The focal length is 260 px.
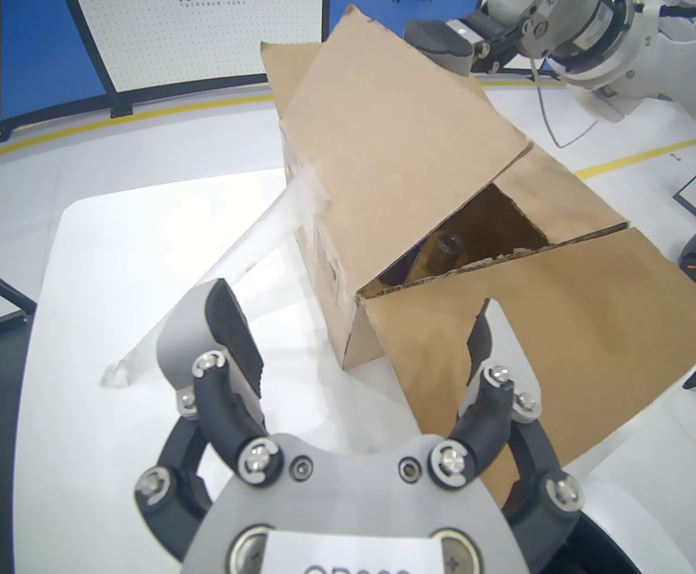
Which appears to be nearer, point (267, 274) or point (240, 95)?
point (267, 274)

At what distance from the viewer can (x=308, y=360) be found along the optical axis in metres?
0.301

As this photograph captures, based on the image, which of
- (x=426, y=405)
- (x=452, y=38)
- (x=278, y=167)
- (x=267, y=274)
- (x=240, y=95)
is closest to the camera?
(x=426, y=405)

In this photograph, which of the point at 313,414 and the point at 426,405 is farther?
the point at 313,414

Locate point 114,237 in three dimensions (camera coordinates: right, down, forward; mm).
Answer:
(-350, -74, 363)

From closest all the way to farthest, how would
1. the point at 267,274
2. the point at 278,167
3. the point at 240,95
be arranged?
the point at 267,274 → the point at 278,167 → the point at 240,95

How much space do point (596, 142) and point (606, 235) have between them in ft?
10.144

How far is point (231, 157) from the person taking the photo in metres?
1.502

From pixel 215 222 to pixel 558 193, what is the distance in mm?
450

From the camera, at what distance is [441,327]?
15.8 centimetres

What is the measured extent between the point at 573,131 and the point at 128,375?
10.977 ft

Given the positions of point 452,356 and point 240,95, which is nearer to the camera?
point 452,356

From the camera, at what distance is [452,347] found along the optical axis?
0.151 m

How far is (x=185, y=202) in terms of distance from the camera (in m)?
0.414

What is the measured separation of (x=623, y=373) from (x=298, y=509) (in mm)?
210

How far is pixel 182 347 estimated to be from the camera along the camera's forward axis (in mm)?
83

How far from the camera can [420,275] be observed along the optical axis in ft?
1.245

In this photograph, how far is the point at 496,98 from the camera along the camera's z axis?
2.358 m

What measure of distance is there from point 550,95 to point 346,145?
3783 mm

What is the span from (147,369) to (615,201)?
2.614 metres

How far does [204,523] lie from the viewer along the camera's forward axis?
52 mm

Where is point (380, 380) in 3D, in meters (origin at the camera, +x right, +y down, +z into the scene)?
(0.032, 0.107, 0.297)

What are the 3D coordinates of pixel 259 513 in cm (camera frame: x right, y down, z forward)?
(-2.0, 4.8, 5.3)
